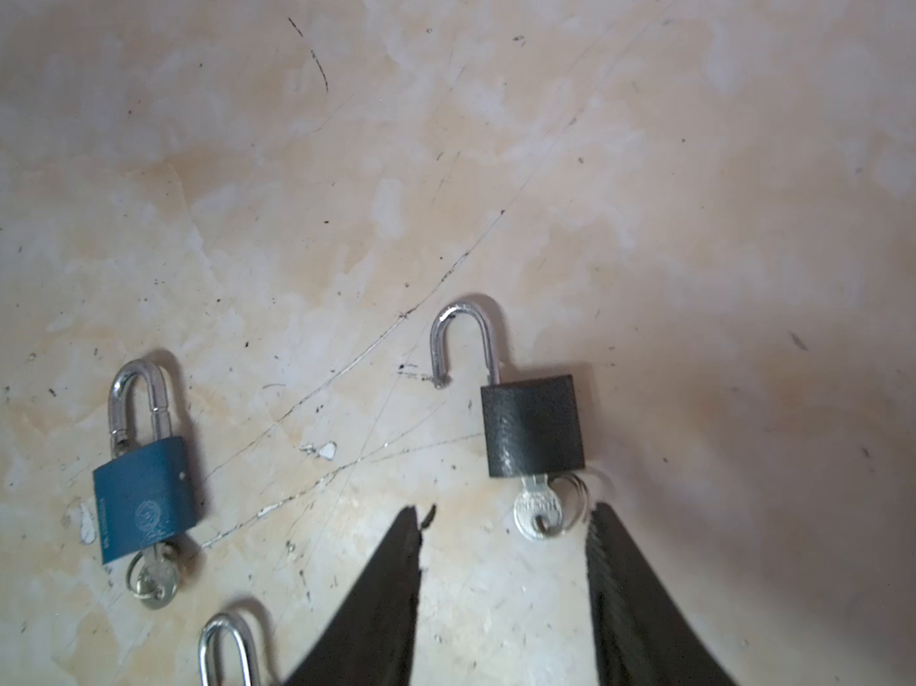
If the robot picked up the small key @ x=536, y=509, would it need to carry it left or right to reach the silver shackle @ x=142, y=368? left
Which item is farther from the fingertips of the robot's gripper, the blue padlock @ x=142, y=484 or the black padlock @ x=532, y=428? blue padlock
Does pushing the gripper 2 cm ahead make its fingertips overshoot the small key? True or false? false
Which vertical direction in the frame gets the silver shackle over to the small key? down
